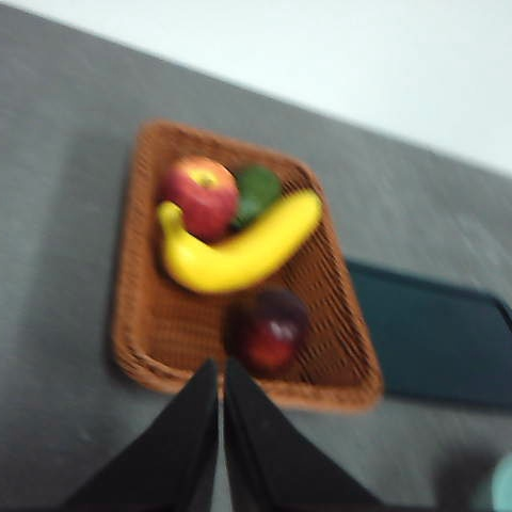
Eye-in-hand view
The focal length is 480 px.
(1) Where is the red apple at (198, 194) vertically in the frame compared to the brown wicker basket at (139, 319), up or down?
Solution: Up.
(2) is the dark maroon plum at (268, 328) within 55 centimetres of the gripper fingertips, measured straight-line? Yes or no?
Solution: Yes.
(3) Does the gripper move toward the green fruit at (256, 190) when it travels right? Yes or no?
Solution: Yes.
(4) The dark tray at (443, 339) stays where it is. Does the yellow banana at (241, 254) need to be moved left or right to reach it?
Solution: Right.
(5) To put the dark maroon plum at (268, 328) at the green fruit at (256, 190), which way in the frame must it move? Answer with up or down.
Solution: Up.
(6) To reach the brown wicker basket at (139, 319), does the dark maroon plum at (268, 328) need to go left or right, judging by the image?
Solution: Left.
